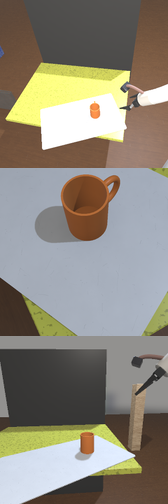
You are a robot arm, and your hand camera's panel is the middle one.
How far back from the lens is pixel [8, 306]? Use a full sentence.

From the viewpoint of this photo, pixel [8, 306] is 112.8 cm away.

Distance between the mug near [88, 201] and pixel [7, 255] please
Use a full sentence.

A straight line from the mug near [88, 201] to pixel [7, 255] would be 15.9 cm long.

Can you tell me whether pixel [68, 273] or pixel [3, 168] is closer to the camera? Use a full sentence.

Between pixel [68, 273] and pixel [3, 168], the one more in the foreground is pixel [68, 273].

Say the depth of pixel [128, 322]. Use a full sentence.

Relative to the camera, pixel [128, 322] sits at a depth of 35.6 cm.

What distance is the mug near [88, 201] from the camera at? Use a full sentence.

Judging by eye, the mug near [88, 201] is 40.6 cm from the camera.

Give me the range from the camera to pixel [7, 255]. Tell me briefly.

In camera coordinates, pixel [7, 255] has a depth of 40.2 cm.

